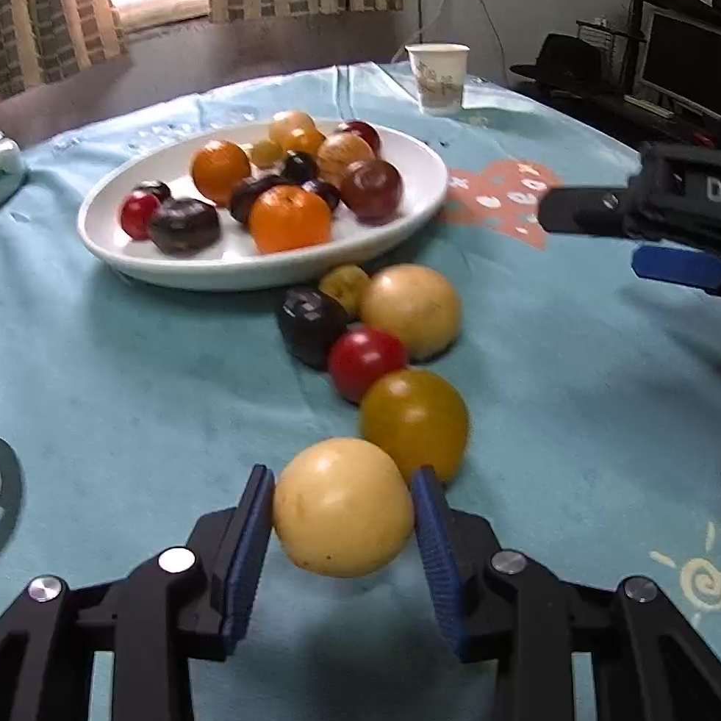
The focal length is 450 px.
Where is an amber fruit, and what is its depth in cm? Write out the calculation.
Pixel: (413, 420)
Endpoints: (377, 380), (461, 466)
Apparent size = sqrt((461 - 377)^2 + (466 - 380)^2) = 120 px
Real size: about 4.2 cm
Depth = focal length * real size / apparent size = 450 * 4.2 / 120 = 15.8 cm
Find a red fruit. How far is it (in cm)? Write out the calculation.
Pixel: (367, 358)
Endpoints: (332, 382), (392, 335)
Apparent size = sqrt((392 - 332)^2 + (382 - 335)^2) = 76 px
Real size: about 3.0 cm
Depth = focal length * real size / apparent size = 450 * 3.0 / 76 = 17.8 cm
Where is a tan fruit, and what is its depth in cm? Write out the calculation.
Pixel: (411, 310)
Endpoints: (374, 275), (456, 341)
Apparent size = sqrt((456 - 374)^2 + (341 - 275)^2) = 105 px
Real size: about 4.7 cm
Depth = focal length * real size / apparent size = 450 * 4.7 / 105 = 20.1 cm
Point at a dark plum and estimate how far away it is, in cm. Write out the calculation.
Pixel: (310, 323)
Endpoints: (292, 355), (325, 294)
Apparent size = sqrt((325 - 292)^2 + (355 - 294)^2) = 69 px
Real size: about 3.0 cm
Depth = focal length * real size / apparent size = 450 * 3.0 / 69 = 19.6 cm
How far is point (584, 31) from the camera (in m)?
1.01
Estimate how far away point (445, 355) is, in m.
0.20
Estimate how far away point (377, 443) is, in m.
0.15
